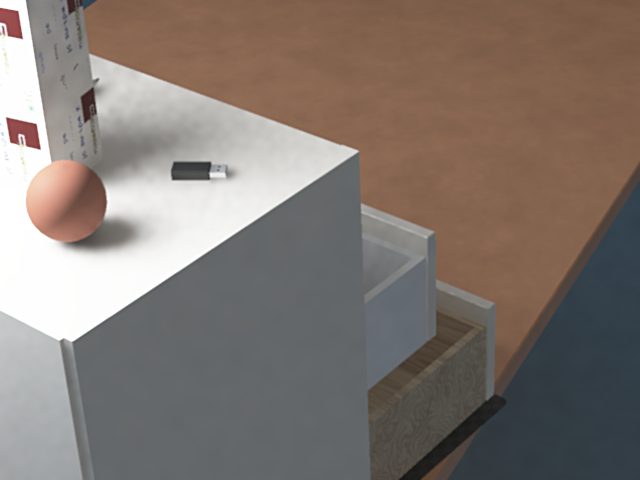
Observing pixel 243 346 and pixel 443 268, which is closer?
pixel 243 346

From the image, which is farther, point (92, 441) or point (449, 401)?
point (449, 401)

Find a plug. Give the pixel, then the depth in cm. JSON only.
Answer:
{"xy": [197, 171], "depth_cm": 116.1}

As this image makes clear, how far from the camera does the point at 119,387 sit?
1.056m

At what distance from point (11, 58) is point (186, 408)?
0.907ft

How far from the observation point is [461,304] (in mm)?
1518

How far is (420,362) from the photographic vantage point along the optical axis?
1.584m

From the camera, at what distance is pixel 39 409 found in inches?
41.92

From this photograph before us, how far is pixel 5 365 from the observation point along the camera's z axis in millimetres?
1068

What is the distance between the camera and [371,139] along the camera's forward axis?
2.047 metres

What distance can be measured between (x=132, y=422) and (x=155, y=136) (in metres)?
0.253

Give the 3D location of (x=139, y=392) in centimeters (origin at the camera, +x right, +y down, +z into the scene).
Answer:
(-12.4, 10.4, 107.5)

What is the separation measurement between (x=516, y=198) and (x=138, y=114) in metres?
0.758

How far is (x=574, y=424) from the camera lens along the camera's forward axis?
8.329 feet

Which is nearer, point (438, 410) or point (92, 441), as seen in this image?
point (92, 441)

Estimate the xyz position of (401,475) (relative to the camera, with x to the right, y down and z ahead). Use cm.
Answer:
(7.6, 22.1, 147.1)

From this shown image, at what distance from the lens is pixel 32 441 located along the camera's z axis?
109.2 cm

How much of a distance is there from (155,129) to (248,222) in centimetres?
16.3
